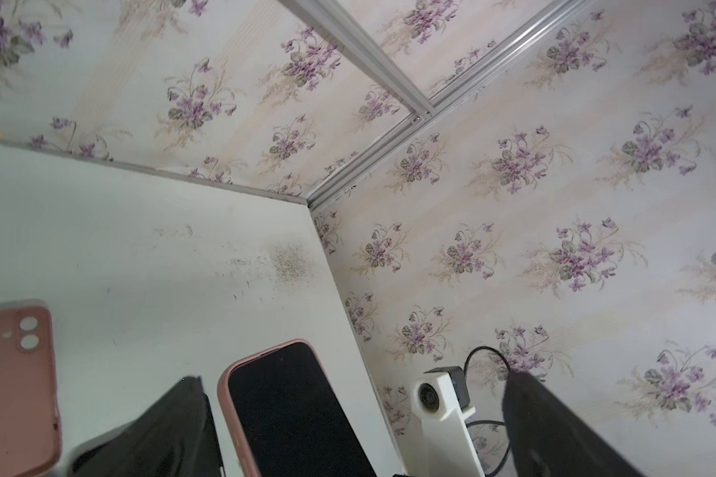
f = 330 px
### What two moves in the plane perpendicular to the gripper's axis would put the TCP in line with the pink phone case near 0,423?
32.4 centimetres to the left; 21.5 centimetres down.

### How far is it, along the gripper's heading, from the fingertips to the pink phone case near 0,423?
12.2 centimetres.

